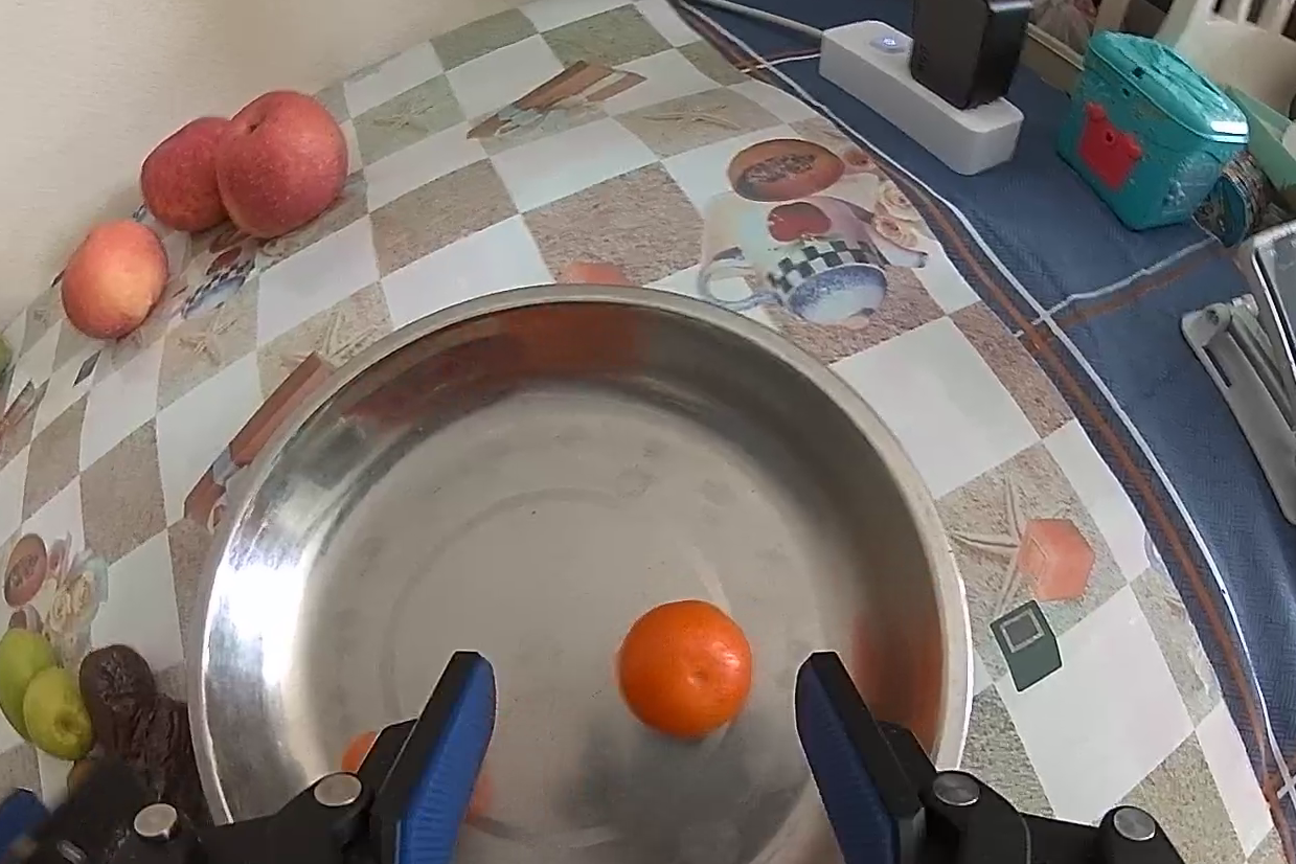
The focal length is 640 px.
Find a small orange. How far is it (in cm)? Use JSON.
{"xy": [686, 662], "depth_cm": 15.9}
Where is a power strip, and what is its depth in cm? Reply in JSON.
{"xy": [866, 59], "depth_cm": 26.3}
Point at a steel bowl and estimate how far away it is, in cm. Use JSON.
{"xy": [529, 469], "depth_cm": 21.7}
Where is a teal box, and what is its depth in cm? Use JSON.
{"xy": [1122, 129], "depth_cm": 20.7}
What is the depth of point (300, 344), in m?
0.25
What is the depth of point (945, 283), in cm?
22.8
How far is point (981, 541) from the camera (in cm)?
18.9
